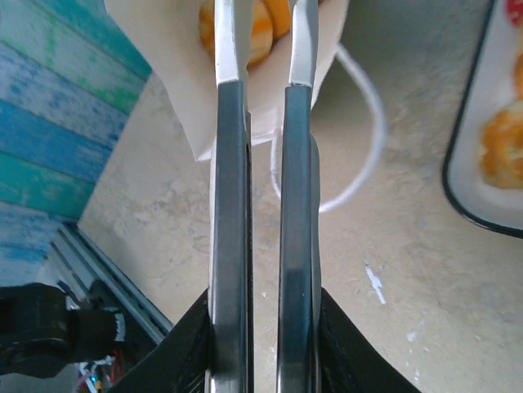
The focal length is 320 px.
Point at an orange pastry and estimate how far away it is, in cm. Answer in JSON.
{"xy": [502, 141], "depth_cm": 22.5}
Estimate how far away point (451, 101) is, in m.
0.275
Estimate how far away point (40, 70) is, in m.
0.542
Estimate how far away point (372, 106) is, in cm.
31.9
